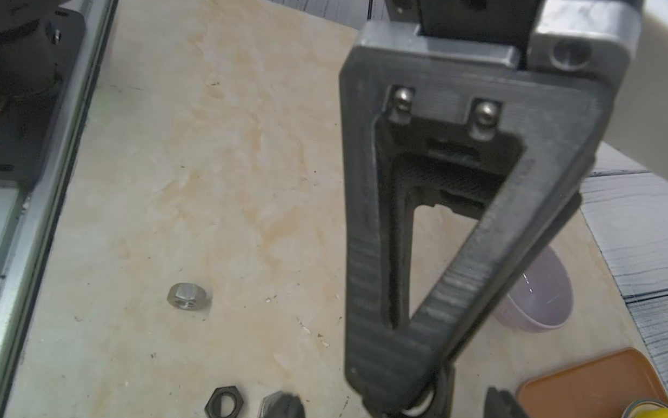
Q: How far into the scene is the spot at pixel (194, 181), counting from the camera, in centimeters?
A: 38 cm
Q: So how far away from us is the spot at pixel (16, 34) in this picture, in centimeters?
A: 31 cm
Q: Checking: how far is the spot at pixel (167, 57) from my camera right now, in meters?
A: 0.44 m
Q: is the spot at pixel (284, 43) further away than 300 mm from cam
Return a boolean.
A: true
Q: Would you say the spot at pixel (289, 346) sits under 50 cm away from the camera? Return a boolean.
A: true
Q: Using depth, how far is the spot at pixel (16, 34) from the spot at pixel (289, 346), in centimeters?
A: 31 cm
